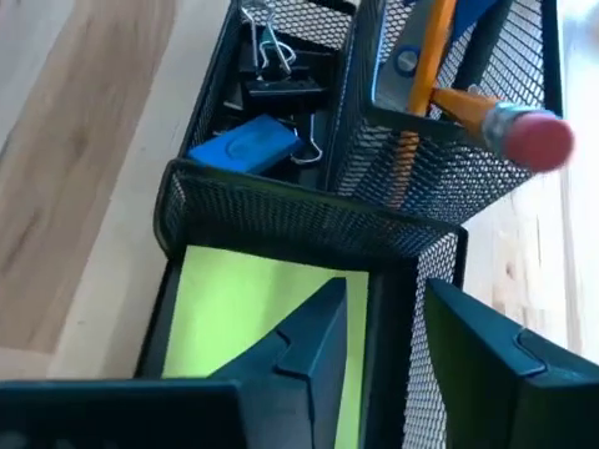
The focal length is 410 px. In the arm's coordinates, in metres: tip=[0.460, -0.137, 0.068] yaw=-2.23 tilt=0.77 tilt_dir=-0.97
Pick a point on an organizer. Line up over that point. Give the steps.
Organizer: pixel (347, 243)
Spot straight below the gripper: (331, 325)
Offset right in the picture ≈ 0.001 m
Offset up in the picture ≈ 0.030 m
Picture right, in the arm's axes = (cos(yaw), sin(yaw)) = (cos(-2.23), sin(-2.23)) = (-0.612, -0.790)
Picture up, in the arm's axes = (-sin(yaw), cos(yaw)) = (0.790, -0.612)
Move = offset right × picture right + offset up × picture up = 0.001 × (-0.612, -0.790) + 0.030 × (0.790, -0.612) = (0.023, -0.019) m
Goal = tip + move = (0.460, -0.137) + (0.023, -0.019) = (0.483, -0.156) m
Length of the move = √(0.023² + (-0.019)²) = 0.030 m
Lined up to begin with (within 0.02 m)? 0.030 ≥ 0.02, so no
